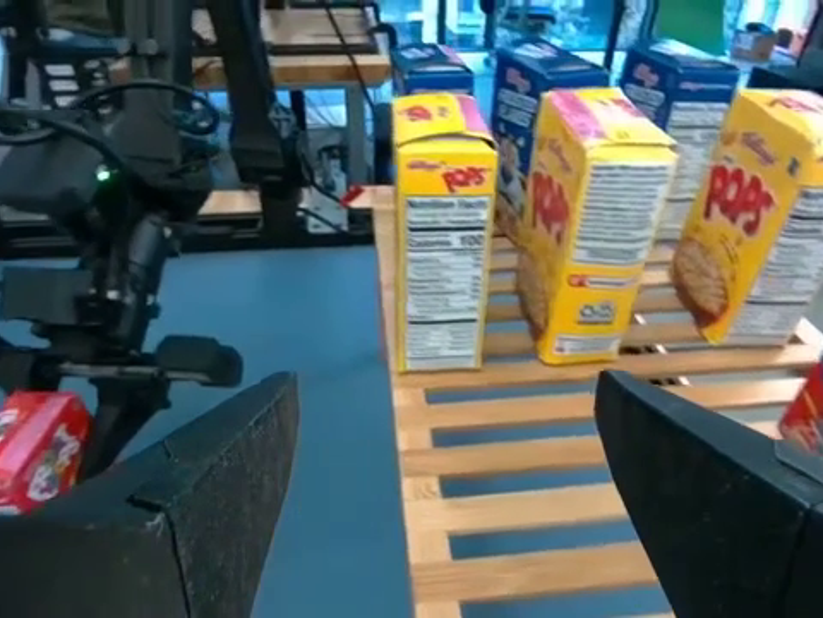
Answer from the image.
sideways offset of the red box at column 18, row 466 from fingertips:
214 millimetres left.
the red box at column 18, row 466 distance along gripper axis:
148 millimetres.
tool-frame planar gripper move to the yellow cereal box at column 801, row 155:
171 millimetres right and 33 millimetres up.
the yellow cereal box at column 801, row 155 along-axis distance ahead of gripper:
166 millimetres.
